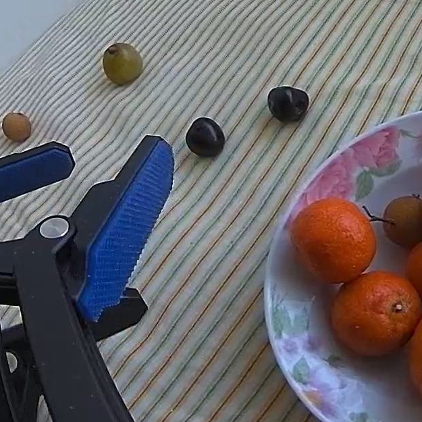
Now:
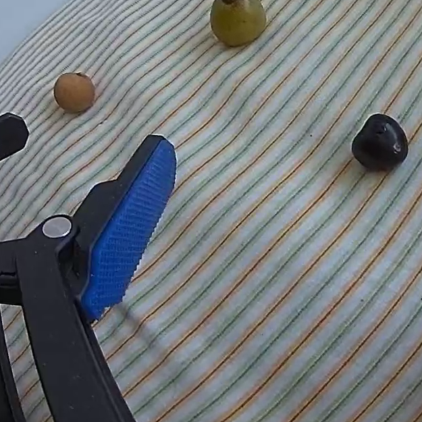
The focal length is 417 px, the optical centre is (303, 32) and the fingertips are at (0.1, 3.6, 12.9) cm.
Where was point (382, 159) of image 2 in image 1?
[208, 149]
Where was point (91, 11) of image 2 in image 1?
[27, 69]
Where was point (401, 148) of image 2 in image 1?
[218, 140]
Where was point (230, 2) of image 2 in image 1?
[114, 53]
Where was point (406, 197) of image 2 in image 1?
[224, 173]
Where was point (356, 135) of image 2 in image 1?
[187, 133]
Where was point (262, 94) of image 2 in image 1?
[137, 114]
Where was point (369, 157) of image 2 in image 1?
[200, 148]
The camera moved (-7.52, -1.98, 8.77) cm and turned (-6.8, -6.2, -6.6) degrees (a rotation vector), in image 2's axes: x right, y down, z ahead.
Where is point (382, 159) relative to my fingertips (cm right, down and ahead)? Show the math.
Match in image 1: (208, 149)
Lens distortion: too large to triangulate
Depth ~ 17.4 cm
Right of the camera ~ 3.4 cm
Down from the camera ~ 5.6 cm
Offset = (right, down, depth) - fingertips = (3.4, 5.6, 17.4) - (0.1, 3.6, 12.9) = (3.3, 2.0, 4.5) cm
Would closing now pinch that exact spot? no
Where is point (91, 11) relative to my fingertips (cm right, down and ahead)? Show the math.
Match in image 1: (27, 69)
Lens distortion: too large to triangulate
Depth ~ 29.9 cm
Right of the camera ~ -16.8 cm
Down from the camera ~ -1.7 cm
Offset = (right, down, depth) - fingertips = (-16.8, -1.7, 29.9) - (0.1, 3.6, 12.9) = (-16.9, -5.3, 17.0) cm
Would closing now pinch that exact spot? no
